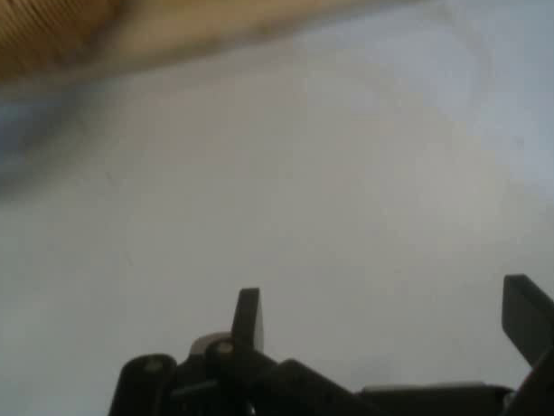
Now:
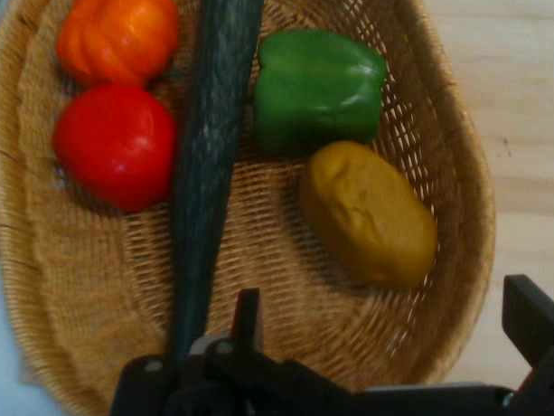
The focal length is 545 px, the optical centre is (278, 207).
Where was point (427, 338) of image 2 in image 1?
out of view
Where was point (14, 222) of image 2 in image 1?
out of view
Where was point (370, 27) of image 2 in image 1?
out of view
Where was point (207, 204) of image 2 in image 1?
out of view
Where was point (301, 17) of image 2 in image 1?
out of view
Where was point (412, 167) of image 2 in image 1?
out of view
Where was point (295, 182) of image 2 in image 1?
out of view
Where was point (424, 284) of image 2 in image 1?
out of view
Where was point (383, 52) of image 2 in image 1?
out of view
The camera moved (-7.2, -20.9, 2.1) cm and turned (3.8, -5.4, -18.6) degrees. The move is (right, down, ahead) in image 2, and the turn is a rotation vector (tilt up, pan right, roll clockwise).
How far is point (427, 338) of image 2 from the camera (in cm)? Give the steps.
Match in image 1: out of view, so can't triangulate
Depth ≈ 30.1 cm
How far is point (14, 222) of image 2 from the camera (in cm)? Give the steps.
Match in image 1: out of view, so can't triangulate
Depth ≈ 32.7 cm
